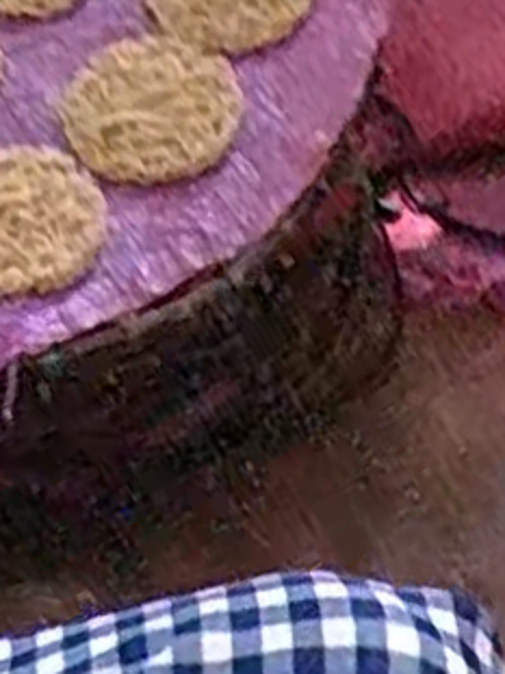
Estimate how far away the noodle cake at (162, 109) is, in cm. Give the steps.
Edges: (58, 109), (244, 109)
True span: about 8.0 cm
Span in the image = 244 - 58 = 186 px
Focal length: about 1350 px
Depth = focal length * true span / span in the image = 1350 * 8.0 / 186 = 58.1 cm
